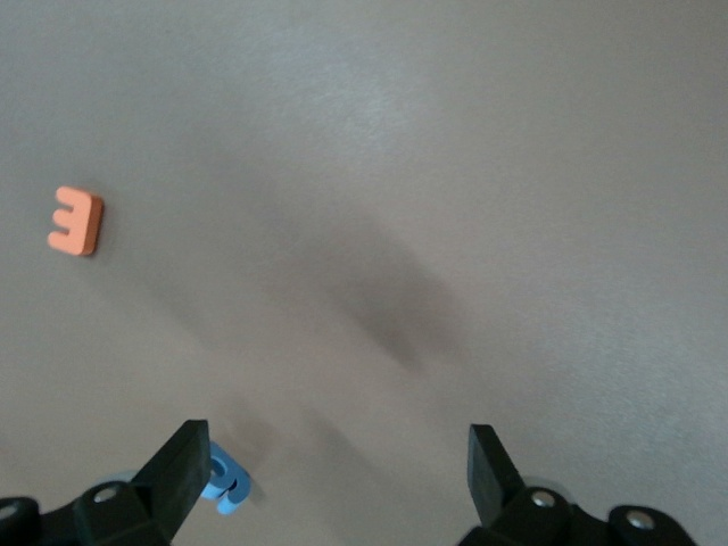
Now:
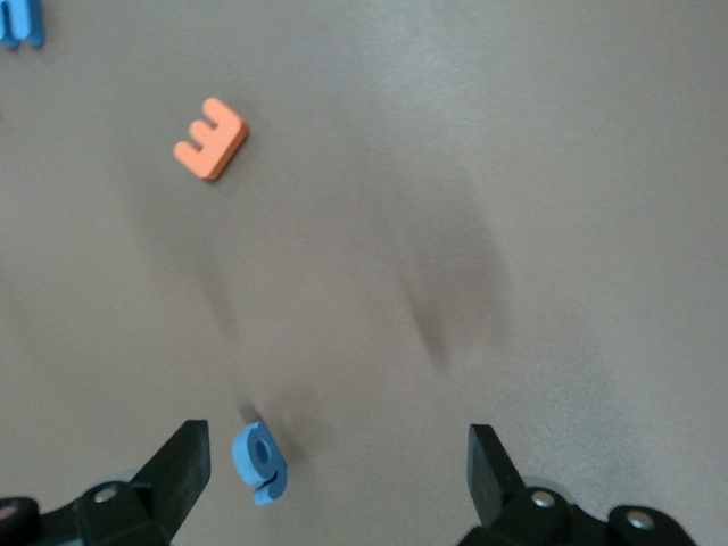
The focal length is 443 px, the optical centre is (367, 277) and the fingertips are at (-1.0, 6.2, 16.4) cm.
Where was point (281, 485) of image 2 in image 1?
[243, 491]
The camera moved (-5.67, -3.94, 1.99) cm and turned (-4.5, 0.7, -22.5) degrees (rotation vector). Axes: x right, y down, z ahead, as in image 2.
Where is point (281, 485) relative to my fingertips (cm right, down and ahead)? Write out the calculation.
Same point in image 1: (243, 491)
Lens distortion: small
Without the rotation = (243, 491) rotated by (4.5, -0.7, 22.5) degrees = (177, 389)
Parallax in x = 177 − 281 = -104 px
Pixels from centre = 177 − 367 = -190 px
Depth = (focal length × move right − pixels from centre × move ahead) ÷ parallax = (443 × (-5.67) − (-190) × 1.99) ÷ (-104) = (-2511.81 − (-378.1)) ÷ (-104) = -2133.71 ÷ (-104) = 20.5 cm
Right of the camera = (x − centre x) × depth ÷ focal length = (281 − 367) × 20.5 ÷ 443 = -4.0 cm
Down from the camera = (y − centre y) × depth ÷ focal length = (485 − 277) × 20.5 ÷ 443 = 9.6 cm
From the fingertips = (right, down, depth) − fingertips = (-4.0, 9.6, 20.5) − (-1.0, 6.2, 16.4) = (-3.0, 3.4, 4.1) cm
Between the fingers? no
